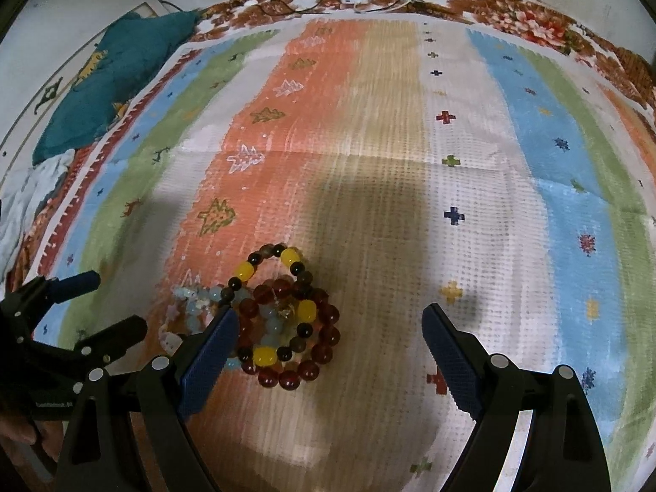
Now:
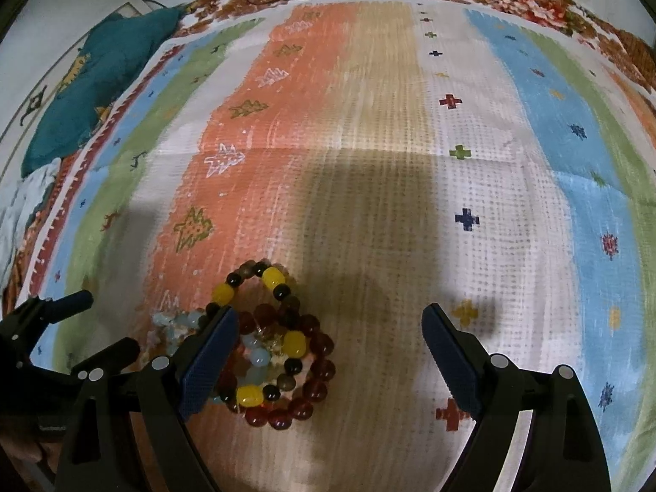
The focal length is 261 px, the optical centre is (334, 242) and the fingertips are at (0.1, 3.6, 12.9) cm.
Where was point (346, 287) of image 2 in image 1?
[351, 266]
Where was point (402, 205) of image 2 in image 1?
[399, 202]
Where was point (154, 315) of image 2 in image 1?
[175, 290]
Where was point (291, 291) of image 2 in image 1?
[305, 267]
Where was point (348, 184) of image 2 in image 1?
[354, 184]
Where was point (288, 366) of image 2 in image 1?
[300, 330]
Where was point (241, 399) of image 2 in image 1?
[257, 359]
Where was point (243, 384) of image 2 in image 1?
[259, 346]
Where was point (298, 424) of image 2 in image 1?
[305, 385]
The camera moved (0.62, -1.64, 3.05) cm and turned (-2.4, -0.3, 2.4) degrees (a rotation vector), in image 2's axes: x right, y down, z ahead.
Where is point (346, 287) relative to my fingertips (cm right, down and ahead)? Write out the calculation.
Same point in image 1: (351, 266)
Lens distortion: small
With the camera's turn undone = (351, 266) rotated by (2.4, 0.3, -2.4) degrees = (353, 254)
Shift in y = 254 - 287 = -33 px
Pixels from centre = 254 - 242 = 12 px
Depth = (focal length * move down - pixels from centre * move ahead) / shift = (261 * (-1.64) - 12 * 3.05) / (-33) = (-428.04 - 36.6) / (-33) = -464.64 / (-33) = 14.1 cm
Right of the camera = (x - centre x) * depth / focal length = (346 - 334) * 14.1 / 261 = 0.6 cm
Down from the camera = (y - centre y) * depth / focal length = (287 - 242) * 14.1 / 261 = 2.4 cm
Offset = (right, down, depth) - fingertips = (0.6, 2.4, 14.1) - (0.1, 3.6, 12.9) = (0.5, -1.2, 1.2) cm
Is that point where the fingertips would close? maybe
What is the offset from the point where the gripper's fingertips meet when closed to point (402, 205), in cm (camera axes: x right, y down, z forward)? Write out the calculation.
Same point in image 1: (399, 202)
Lens distortion: small
With the camera's turn undone = (399, 202) rotated by (2.4, 0.3, -2.4) degrees = (399, 188)
Shift in y = 188 - 205 = -17 px
Pixels from centre = 188 - 242 = -54 px
Depth = (focal length * move down - pixels from centre * move ahead) / shift = (261 * (-1.64) - (-54) * 3.05) / (-17) = (-428.04 - (-164.7)) / (-17) = -263.34 / (-17) = 15.5 cm
Right of the camera: about 4.2 cm
Down from the camera: about -2.3 cm
Offset = (right, down, depth) - fingertips = (4.2, -2.3, 15.5) - (0.1, 3.6, 12.9) = (4.1, -5.9, 2.6) cm
Is that point where the fingertips would close? no
